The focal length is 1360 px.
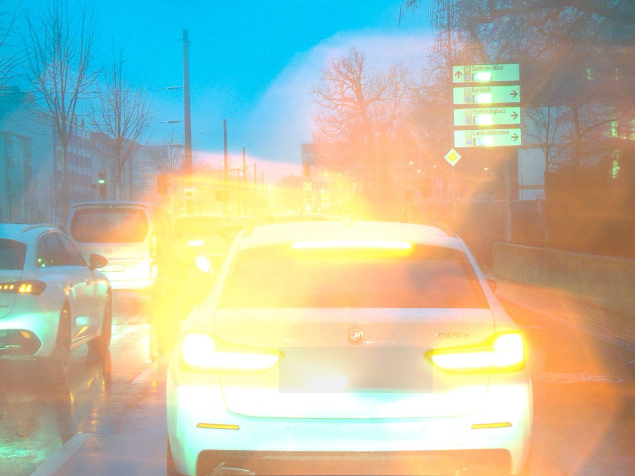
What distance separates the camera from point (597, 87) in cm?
3526

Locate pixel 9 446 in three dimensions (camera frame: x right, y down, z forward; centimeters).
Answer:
(-270, 181, 1193)

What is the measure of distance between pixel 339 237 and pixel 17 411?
21.3 ft

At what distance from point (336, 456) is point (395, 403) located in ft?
1.16

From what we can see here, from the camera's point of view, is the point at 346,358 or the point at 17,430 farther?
the point at 17,430

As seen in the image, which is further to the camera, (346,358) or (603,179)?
(603,179)

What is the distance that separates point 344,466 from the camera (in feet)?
20.0

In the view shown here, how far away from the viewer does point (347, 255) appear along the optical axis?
6.20 metres

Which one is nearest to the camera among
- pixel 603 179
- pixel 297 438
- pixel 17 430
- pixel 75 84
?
pixel 297 438

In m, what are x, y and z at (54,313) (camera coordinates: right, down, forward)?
(-2.36, 0.67, 12.24)

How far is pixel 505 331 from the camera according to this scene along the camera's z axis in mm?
6140

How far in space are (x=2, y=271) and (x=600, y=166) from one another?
25.6 metres

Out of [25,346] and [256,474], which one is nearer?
[256,474]

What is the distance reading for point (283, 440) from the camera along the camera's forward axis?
6.07m

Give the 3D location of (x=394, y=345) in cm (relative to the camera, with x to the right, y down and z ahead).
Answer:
(35, 48, 613)

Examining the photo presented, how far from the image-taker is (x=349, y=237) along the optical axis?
6.35 metres

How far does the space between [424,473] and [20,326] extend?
6601 mm

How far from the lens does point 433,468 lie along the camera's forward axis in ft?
19.9

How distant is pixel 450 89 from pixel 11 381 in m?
25.2

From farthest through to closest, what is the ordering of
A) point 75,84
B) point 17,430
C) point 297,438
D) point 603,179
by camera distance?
point 75,84 > point 603,179 > point 17,430 > point 297,438

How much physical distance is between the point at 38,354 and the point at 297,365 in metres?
6.37

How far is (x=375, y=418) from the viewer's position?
6102 millimetres

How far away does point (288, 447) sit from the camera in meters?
6.07
